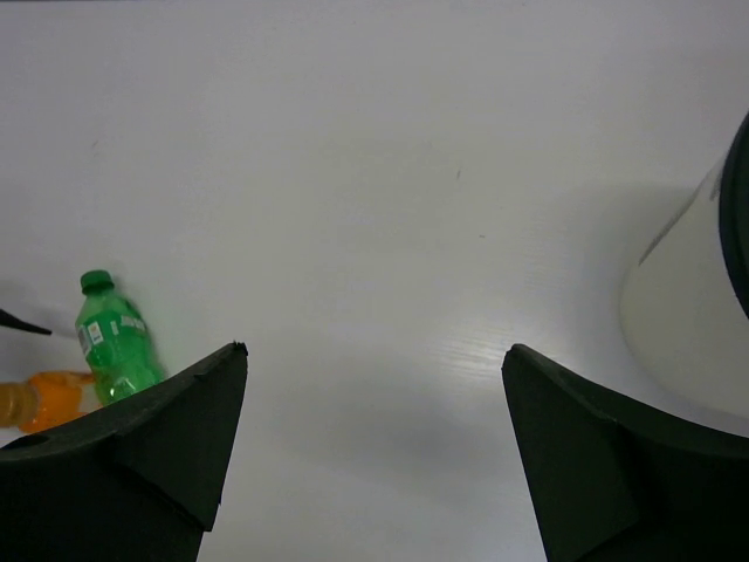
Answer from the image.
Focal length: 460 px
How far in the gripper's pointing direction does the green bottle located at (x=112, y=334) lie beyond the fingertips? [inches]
Approximately 7.4 in.
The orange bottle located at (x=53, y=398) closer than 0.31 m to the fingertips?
No.
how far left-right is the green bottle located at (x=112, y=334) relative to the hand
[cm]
Should be 27.0 cm left.
